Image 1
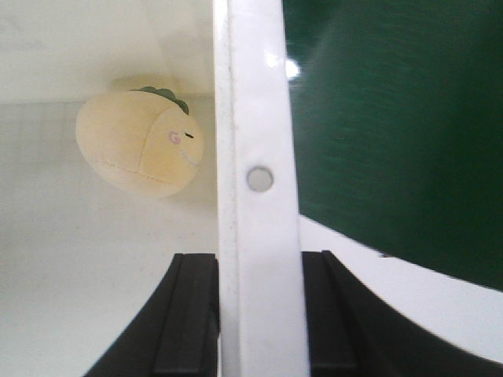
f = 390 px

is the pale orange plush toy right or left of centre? left
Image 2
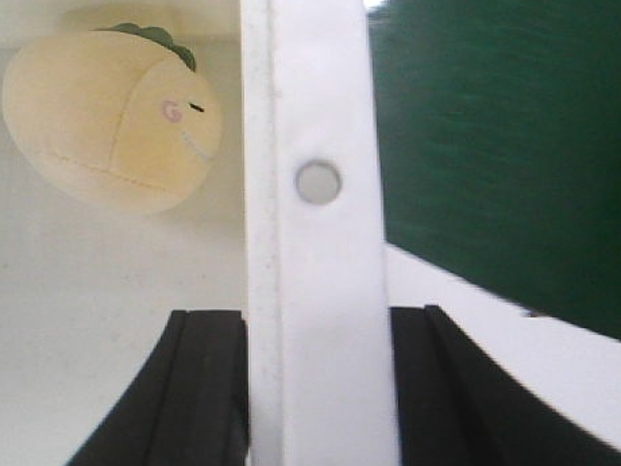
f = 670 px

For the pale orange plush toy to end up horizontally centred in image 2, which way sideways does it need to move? right
